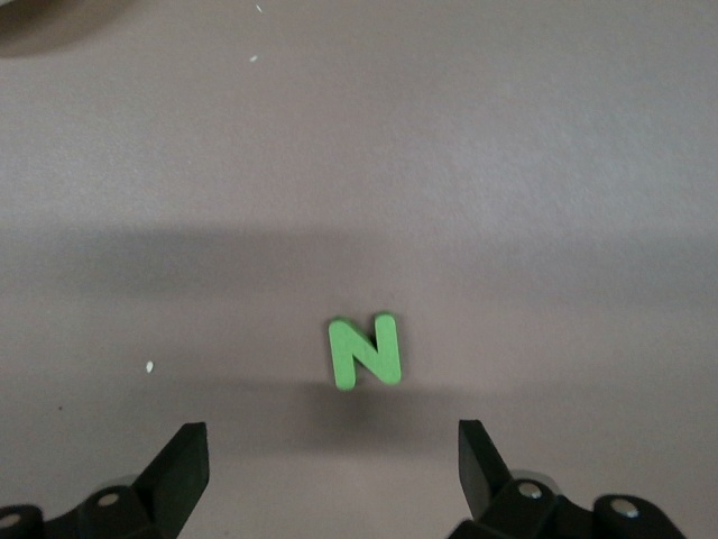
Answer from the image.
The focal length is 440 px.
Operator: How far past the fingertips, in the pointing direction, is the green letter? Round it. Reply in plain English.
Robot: The green letter: 3 cm.
